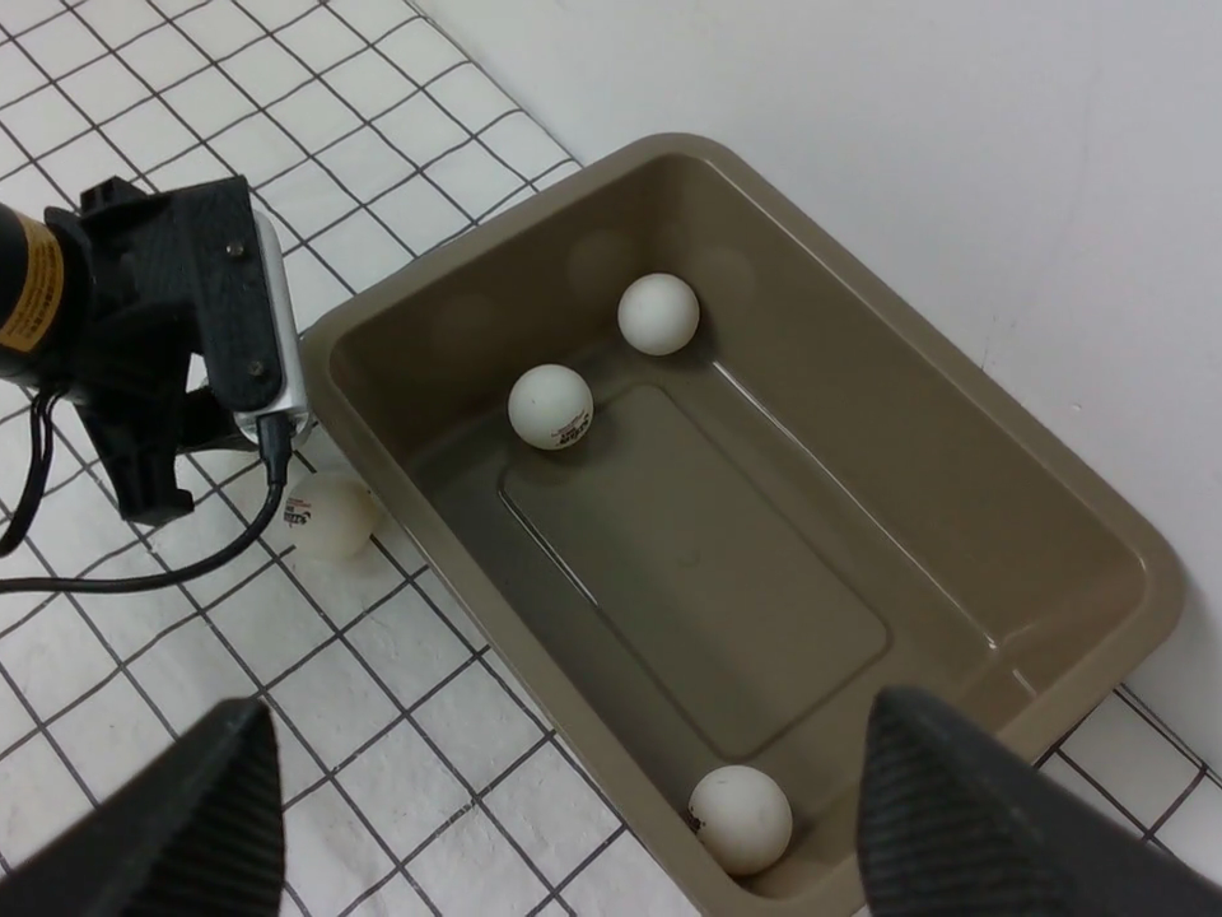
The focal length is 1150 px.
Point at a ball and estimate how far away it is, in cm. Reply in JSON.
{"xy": [741, 813], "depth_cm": 44.4}
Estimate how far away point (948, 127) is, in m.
0.436
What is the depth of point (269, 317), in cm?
38.4
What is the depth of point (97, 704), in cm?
49.2
